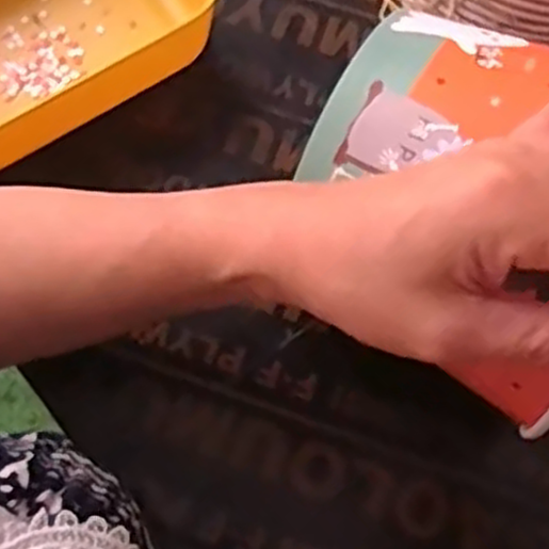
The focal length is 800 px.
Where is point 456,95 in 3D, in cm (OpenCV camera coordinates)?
(7.0, -6.9, 31.7)

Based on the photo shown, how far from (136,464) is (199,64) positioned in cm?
23.1

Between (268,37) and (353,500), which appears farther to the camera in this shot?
(268,37)

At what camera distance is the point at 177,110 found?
462mm

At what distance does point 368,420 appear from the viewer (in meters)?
0.41

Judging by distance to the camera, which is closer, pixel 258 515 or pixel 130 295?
pixel 130 295

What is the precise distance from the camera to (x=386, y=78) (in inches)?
12.75

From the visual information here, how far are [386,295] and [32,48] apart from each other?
0.32 metres

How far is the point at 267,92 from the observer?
472mm

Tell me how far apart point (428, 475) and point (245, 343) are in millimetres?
113

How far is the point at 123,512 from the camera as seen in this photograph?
32.3 cm

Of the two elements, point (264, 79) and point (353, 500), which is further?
point (264, 79)

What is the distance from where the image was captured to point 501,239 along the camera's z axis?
0.747 ft

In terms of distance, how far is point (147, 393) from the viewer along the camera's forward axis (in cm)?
40.1

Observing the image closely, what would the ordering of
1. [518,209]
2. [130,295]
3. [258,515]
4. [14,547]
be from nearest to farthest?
1. [518,209]
2. [14,547]
3. [130,295]
4. [258,515]

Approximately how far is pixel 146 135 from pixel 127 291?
17.2cm

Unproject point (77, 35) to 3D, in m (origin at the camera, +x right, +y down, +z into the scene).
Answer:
(-0.120, -0.145, 0.481)

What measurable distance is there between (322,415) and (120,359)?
0.347 feet

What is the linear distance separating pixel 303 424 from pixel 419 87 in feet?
0.58

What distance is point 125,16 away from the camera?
48.3 centimetres

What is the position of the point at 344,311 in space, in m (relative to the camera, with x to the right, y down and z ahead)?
(0.022, 0.012, 0.260)

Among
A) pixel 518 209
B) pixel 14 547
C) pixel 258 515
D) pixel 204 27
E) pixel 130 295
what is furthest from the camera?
pixel 204 27

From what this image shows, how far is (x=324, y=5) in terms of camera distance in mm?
498
